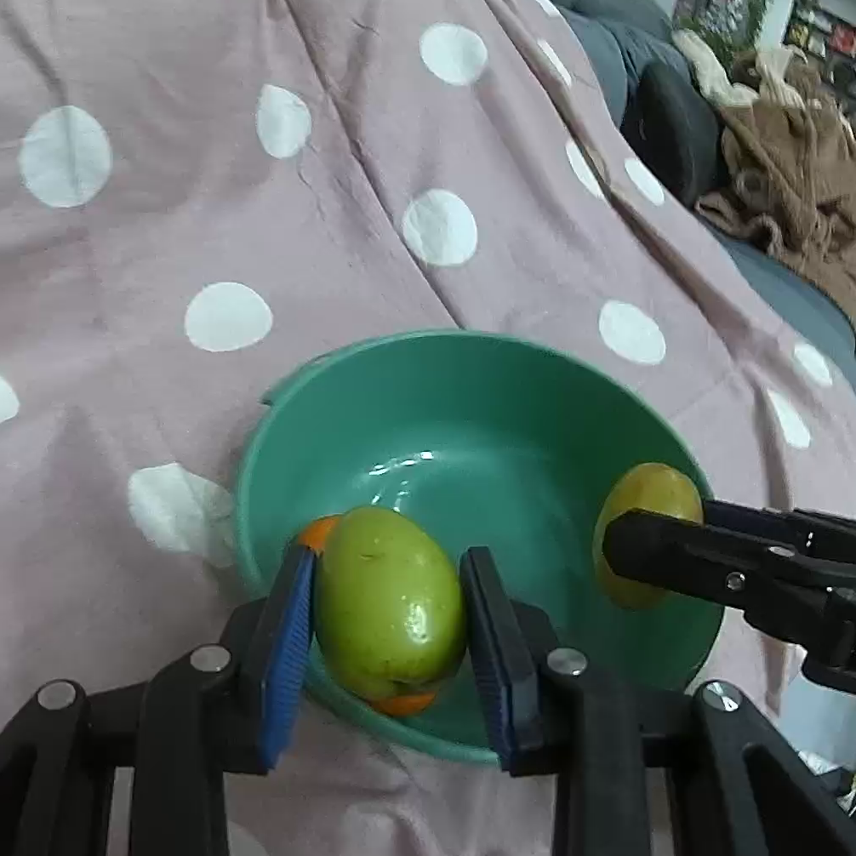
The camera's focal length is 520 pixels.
Which half of the picture would contain the part of the pink spotted cloth at column 102, row 160, right or left, after a flip that keeps the top and bottom edges where they are?
=> right
To push the green fruit at column 390, row 624 toward the lemon, which side of the green fruit at column 390, row 624 does my hand go on, right or left, from the camera's view?
=> left
Which border of the image, left or right, is nearer to the lemon?
=> right
